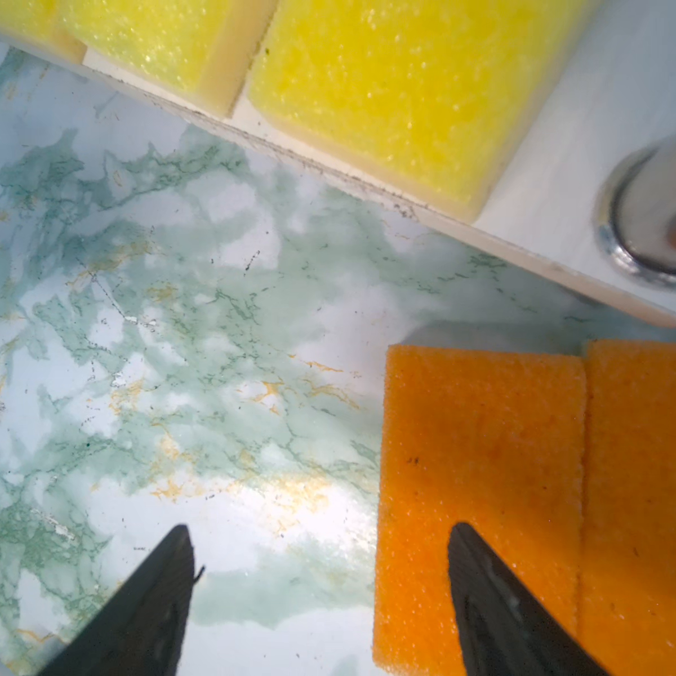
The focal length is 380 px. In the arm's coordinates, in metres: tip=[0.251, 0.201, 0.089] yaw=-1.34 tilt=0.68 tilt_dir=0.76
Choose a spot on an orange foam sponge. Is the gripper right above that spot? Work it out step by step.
Orange foam sponge: at (482, 414)
Where the gripper would land: (371, 480)
Gap right in the picture ≈ 0.041 m
Gap up in the picture ≈ 0.025 m
Picture right, in the arm's axes = (cos(yaw), sin(yaw)) = (cos(-1.34), sin(-1.34)) = (0.229, -0.973)
Picture up, in the arm's axes = (-sin(yaw), cos(yaw)) = (0.973, 0.229)
Move = gap right × picture right + gap up × picture up = 0.041 × (0.229, -0.973) + 0.025 × (0.973, 0.229) = (0.034, -0.034) m
Goal = tip + move = (0.251, 0.201) + (0.034, -0.034) = (0.285, 0.167) m
Length of the move = √(0.034² + (-0.034)²) = 0.048 m
Lined up (within 0.02 m)? 0.048 ≥ 0.02, so no
